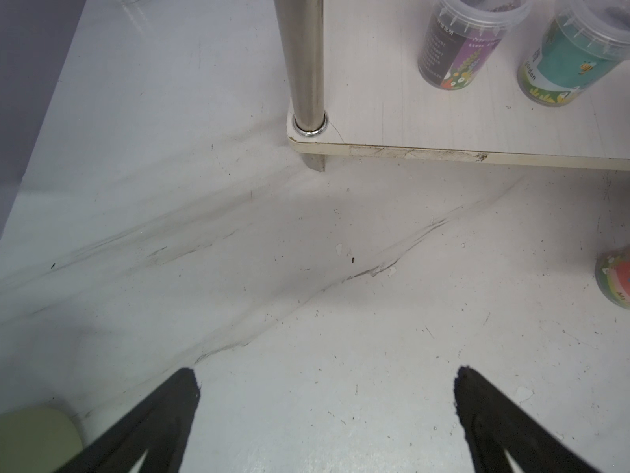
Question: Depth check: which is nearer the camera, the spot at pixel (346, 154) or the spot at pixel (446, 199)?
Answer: spot at pixel (346, 154)

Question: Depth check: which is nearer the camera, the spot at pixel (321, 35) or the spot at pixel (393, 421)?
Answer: spot at pixel (321, 35)

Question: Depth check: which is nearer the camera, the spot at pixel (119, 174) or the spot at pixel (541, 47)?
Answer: spot at pixel (541, 47)

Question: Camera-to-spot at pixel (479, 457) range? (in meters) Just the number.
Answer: 0.08

